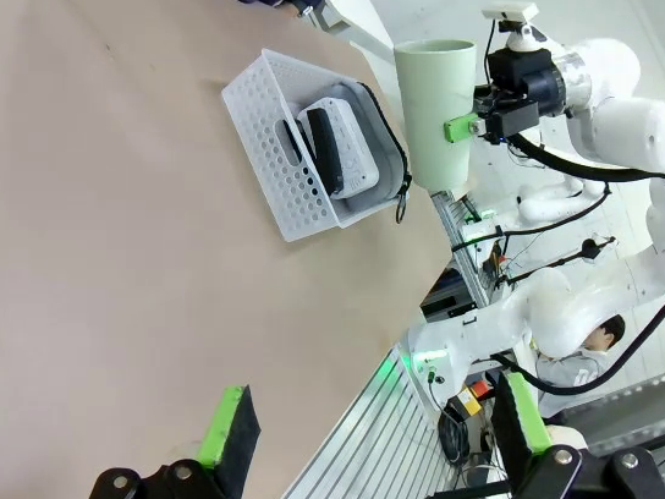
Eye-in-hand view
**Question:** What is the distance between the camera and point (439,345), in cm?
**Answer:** Somewhere near 98.6 centimeters.

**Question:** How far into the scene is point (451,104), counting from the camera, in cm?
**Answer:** I'd estimate 42.5 centimeters.

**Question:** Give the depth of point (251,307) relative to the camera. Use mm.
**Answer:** 407 millimeters from the camera.

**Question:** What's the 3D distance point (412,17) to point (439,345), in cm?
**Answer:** approx 317.9 centimeters

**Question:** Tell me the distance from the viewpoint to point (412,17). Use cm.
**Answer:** Looks like 329.7 centimeters.

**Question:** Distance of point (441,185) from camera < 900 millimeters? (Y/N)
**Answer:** Y

